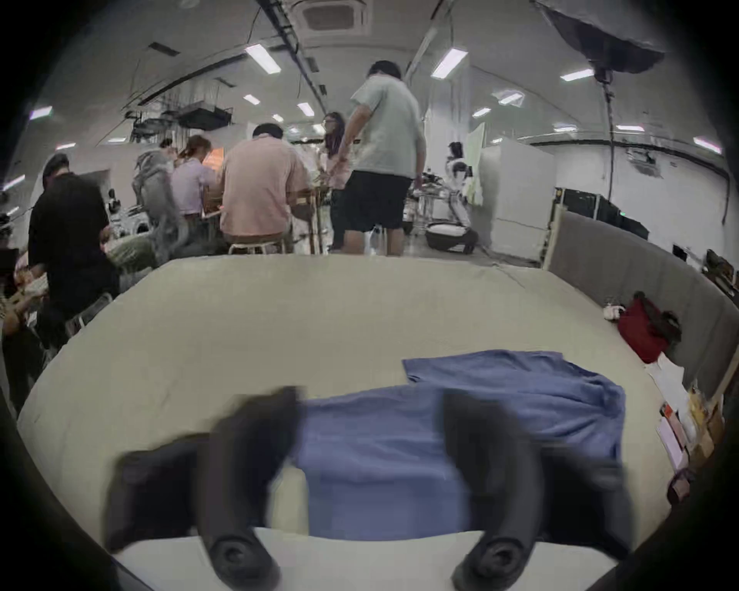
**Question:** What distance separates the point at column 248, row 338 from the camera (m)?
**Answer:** 0.384

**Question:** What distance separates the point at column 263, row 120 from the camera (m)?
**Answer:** 4.999

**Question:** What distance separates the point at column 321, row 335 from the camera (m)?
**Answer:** 0.414

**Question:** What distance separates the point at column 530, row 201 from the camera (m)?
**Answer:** 2.394

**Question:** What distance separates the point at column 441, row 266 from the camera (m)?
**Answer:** 0.827

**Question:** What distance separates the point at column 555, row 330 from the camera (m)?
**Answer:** 0.459

